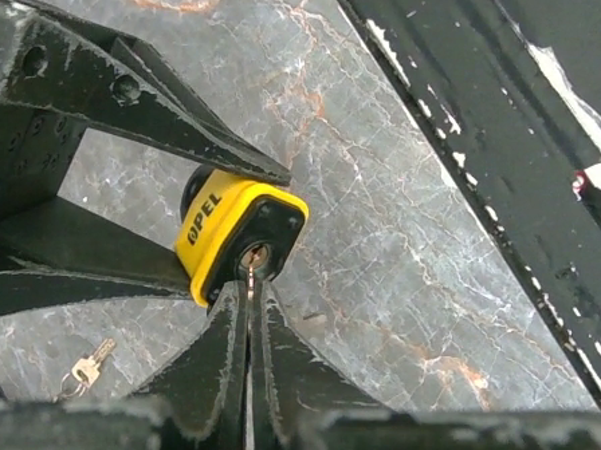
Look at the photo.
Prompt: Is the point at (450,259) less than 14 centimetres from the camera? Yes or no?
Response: No

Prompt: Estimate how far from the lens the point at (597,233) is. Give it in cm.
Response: 29.3 centimetres

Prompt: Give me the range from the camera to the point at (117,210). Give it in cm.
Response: 39.2 centimetres

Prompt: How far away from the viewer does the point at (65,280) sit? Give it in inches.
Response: 6.9 inches

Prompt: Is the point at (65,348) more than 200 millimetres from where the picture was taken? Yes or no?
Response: Yes

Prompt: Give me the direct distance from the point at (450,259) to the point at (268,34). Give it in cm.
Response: 17.2 centimetres

